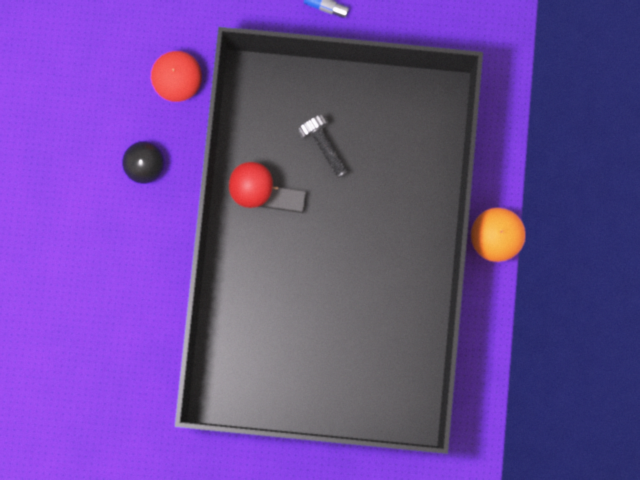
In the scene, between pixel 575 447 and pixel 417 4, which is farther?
pixel 575 447

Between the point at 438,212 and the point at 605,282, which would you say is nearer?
the point at 438,212

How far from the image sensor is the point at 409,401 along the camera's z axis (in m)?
2.21

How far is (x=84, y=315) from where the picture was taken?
2225 mm

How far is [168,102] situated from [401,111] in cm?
36.8

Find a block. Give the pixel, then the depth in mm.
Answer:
(286, 200), 2220 mm

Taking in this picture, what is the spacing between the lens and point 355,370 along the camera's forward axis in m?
2.21

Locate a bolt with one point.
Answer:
(323,142)

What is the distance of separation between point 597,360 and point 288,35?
1274mm

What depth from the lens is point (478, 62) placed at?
7.040ft

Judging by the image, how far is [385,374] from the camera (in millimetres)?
2212

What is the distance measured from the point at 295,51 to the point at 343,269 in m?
0.35

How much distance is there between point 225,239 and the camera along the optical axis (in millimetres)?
2235

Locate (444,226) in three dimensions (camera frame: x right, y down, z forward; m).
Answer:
(0.195, -0.021, 2.237)

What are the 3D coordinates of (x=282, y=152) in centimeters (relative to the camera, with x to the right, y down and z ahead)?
(-5.9, -13.8, 225.0)

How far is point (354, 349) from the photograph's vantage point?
2.22 metres

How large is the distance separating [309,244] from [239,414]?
285mm

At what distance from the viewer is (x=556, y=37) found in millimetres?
3167
